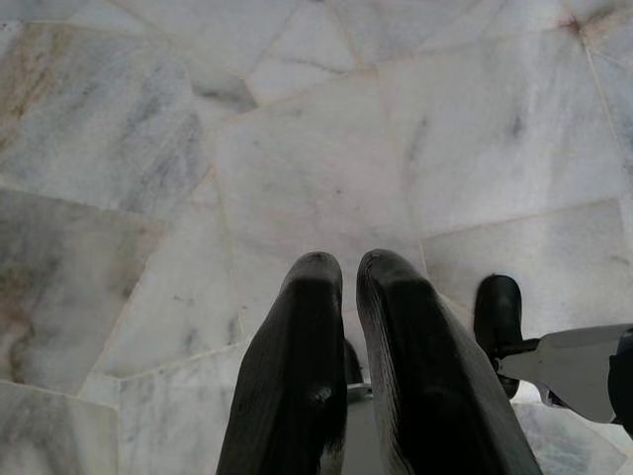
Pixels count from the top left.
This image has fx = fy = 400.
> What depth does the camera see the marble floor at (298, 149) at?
About 71.4 cm from the camera.
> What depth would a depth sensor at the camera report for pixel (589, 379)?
That's 39.7 cm.
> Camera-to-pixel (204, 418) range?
Its depth is about 67.4 cm.
